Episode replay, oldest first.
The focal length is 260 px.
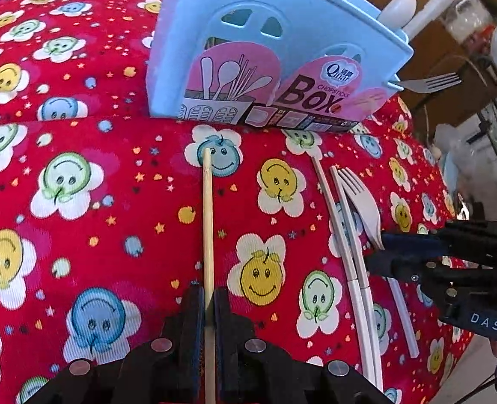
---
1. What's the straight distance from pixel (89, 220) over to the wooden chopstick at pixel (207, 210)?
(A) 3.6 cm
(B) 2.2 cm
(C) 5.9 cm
C
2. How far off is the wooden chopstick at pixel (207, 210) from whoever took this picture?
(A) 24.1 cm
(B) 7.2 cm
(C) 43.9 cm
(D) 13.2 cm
D
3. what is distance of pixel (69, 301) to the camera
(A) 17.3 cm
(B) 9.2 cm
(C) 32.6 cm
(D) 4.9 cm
B
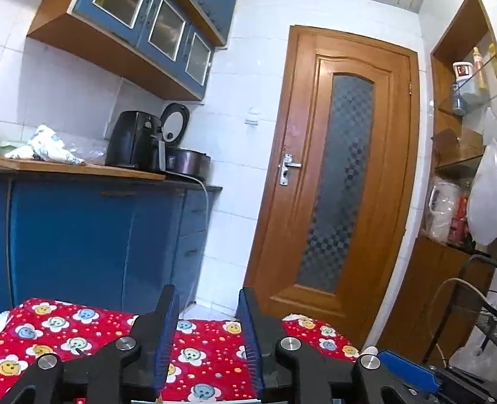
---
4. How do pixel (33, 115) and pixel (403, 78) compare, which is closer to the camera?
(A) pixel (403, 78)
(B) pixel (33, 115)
B
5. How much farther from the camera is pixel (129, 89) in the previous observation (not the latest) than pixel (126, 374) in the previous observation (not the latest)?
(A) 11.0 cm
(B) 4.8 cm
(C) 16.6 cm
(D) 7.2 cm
A
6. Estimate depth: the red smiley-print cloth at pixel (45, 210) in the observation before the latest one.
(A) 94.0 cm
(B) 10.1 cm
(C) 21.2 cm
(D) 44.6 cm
B
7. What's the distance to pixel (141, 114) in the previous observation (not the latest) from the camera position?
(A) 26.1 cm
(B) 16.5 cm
B
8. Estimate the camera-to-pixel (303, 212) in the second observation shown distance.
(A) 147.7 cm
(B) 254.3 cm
A
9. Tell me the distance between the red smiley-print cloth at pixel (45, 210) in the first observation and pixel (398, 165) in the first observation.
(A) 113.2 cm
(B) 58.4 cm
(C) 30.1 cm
C
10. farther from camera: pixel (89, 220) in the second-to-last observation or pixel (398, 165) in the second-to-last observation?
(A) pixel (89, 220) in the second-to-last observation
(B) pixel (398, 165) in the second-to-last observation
B
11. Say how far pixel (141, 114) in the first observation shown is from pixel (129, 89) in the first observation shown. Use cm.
2.6 cm.
